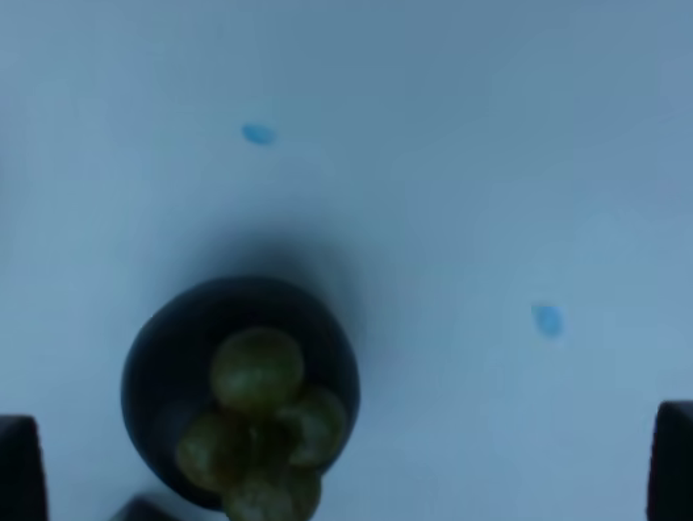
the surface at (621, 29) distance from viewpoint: 22.8 centimeters.
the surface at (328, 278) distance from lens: 24.6 centimeters.
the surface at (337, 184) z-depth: 23.7 centimeters.
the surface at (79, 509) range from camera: 26.5 centimeters.
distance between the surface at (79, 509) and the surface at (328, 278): 11.6 centimeters.
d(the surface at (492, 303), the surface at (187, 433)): 10.6 centimeters.
